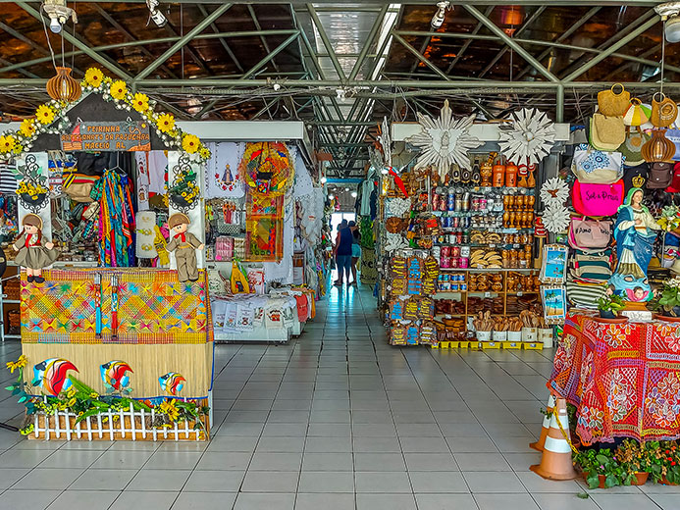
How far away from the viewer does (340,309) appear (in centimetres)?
1171

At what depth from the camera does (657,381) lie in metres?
3.58

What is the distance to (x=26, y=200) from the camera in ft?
14.5

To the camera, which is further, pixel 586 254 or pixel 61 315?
pixel 586 254

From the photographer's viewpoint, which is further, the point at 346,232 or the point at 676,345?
the point at 346,232

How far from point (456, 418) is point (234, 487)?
86.7 inches

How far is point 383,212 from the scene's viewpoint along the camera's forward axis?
9.92 metres

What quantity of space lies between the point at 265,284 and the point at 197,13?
400cm

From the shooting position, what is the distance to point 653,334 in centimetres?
355

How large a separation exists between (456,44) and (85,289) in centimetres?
606

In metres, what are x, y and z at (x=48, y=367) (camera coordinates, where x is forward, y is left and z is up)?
(4.37, 2.37, -0.91)

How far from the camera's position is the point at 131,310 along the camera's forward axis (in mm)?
4423

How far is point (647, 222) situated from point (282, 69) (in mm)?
6266

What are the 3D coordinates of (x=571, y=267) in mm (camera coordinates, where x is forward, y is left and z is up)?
(7793, -3326, -177)

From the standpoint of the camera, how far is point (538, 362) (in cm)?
701

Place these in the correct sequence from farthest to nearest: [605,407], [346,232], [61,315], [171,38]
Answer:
[346,232] > [171,38] > [61,315] > [605,407]

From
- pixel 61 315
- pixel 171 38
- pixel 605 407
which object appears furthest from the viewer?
pixel 171 38

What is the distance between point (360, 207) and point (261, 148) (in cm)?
804

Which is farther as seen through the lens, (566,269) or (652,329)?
(566,269)

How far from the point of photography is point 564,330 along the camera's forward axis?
419 centimetres

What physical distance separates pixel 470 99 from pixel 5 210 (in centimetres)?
755

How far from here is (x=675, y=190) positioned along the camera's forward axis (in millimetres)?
7818

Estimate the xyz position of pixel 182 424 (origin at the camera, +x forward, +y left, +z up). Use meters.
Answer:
(4.38, 1.28, -1.38)
